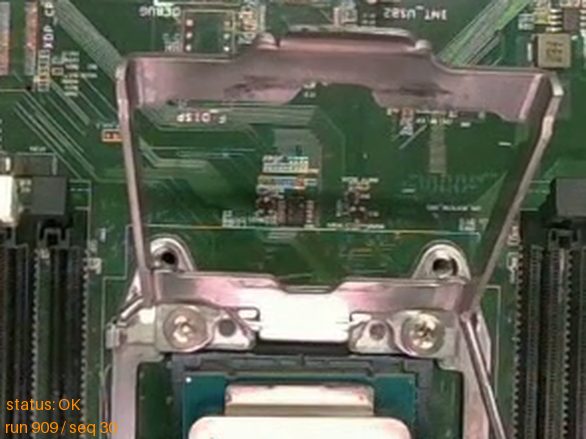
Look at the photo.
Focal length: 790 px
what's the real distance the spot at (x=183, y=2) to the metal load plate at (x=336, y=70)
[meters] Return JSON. {"answer_m": 0.034}
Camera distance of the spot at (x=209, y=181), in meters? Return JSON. {"answer_m": 0.160}
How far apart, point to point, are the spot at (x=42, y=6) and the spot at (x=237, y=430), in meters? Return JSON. {"answer_m": 0.093}
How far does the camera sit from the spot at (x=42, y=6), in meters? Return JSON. {"answer_m": 0.156}
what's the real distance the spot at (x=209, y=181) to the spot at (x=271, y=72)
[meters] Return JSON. {"answer_m": 0.026}
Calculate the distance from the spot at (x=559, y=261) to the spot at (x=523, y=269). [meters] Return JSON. {"answer_m": 0.007}
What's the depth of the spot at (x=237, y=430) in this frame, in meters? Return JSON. {"answer_m": 0.150}
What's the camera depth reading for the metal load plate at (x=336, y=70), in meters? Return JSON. {"answer_m": 0.159}
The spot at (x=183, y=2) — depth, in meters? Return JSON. {"answer_m": 0.157}
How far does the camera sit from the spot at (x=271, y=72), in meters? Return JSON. {"answer_m": 0.159}
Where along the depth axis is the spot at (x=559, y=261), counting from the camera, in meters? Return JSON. {"answer_m": 0.161}
